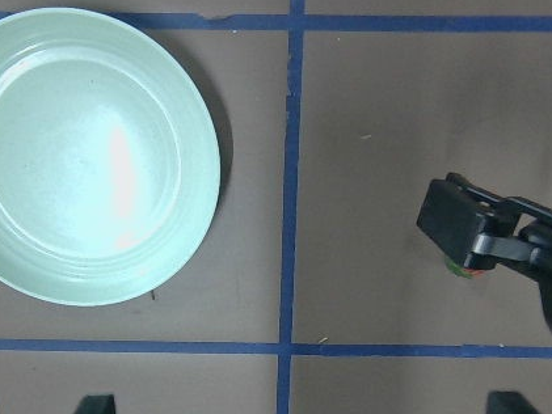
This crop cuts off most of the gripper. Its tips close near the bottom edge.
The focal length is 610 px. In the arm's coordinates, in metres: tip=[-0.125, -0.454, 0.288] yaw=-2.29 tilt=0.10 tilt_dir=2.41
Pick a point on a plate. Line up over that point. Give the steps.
Plate: pixel (71, 147)
Where the gripper would land: (281, 189)
Gap right in the picture ≈ -0.143 m
Gap up in the picture ≈ 0.033 m
Picture right, in the arm's axes = (cos(yaw), sin(yaw)) = (cos(-2.29), sin(-2.29)) = (-0.659, -0.752)
Picture up, in the arm's axes = (-sin(yaw), cos(yaw)) = (0.752, -0.659)
Move = gap right × picture right + gap up × picture up = -0.143 × (-0.659, -0.752) + 0.033 × (0.752, -0.659) = (0.119, 0.086) m
Goal = tip + move = (-0.125, -0.454) + (0.119, 0.086) = (-0.006, -0.368) m
Length of the move = √(0.119² + 0.086²) = 0.147 m
Lined up before moving (within 0.02 m)? 0.147 ≥ 0.02, so no
